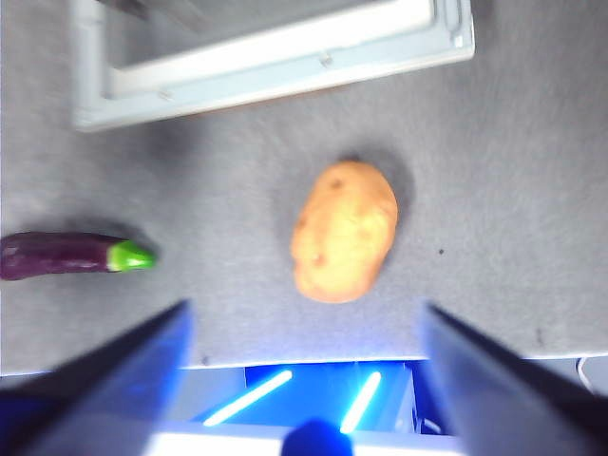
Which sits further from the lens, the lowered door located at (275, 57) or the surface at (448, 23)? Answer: lowered door located at (275, 57)
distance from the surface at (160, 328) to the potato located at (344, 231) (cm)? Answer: 17.2
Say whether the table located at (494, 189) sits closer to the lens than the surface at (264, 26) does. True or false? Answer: True.
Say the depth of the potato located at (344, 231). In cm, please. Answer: 25.4
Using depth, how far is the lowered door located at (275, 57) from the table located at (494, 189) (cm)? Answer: 16.5
